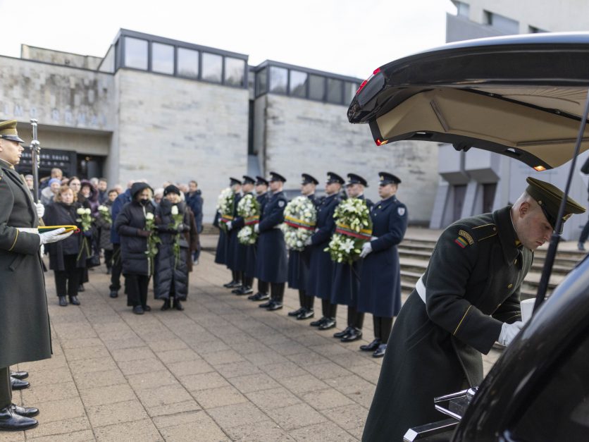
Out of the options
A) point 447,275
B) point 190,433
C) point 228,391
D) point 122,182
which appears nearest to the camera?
point 447,275

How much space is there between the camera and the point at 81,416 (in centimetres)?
391

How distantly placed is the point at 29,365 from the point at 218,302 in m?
3.74

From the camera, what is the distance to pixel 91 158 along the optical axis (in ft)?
79.1

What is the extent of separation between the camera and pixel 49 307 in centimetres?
781

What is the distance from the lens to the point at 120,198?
10.5 metres

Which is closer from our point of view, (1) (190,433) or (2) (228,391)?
(1) (190,433)

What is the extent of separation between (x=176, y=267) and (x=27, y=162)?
16401 mm

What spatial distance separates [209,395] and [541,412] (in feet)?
12.2

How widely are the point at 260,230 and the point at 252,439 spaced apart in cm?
504

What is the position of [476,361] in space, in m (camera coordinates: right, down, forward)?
(0.89, 0.69, 2.40)

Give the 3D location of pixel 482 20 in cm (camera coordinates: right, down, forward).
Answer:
(857, -909, 2223)

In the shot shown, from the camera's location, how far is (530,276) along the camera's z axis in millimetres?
8035

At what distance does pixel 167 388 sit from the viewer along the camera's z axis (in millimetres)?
4517

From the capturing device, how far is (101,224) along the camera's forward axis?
410 inches

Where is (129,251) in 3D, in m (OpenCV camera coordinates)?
(-2.49, 0.46, 7.47)

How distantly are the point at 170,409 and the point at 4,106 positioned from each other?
2073 cm

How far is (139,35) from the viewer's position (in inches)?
866

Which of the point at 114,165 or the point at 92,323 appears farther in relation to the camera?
the point at 114,165

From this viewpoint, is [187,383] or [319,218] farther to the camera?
[319,218]

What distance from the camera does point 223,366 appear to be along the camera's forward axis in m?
5.17

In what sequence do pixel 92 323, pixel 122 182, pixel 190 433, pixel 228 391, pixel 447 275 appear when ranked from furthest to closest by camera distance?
pixel 122 182 > pixel 92 323 > pixel 228 391 > pixel 190 433 > pixel 447 275

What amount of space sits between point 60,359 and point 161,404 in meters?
1.84
